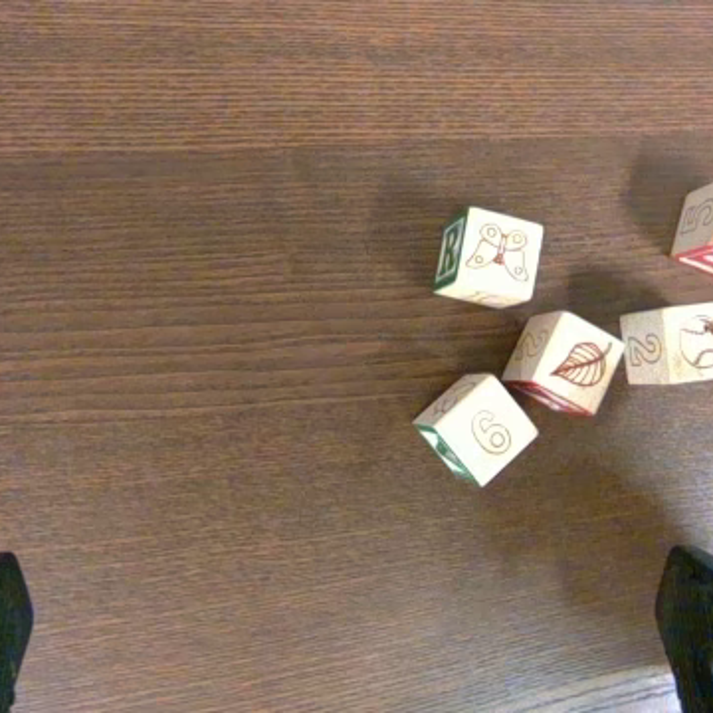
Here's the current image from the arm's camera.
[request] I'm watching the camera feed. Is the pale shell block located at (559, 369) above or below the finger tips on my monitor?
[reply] above
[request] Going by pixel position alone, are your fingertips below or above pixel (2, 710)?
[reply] above
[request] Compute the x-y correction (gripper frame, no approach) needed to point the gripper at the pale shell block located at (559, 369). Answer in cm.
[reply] right by 8.0cm, then down by 3.8cm
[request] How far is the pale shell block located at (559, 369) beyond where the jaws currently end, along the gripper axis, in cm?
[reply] 14.6cm
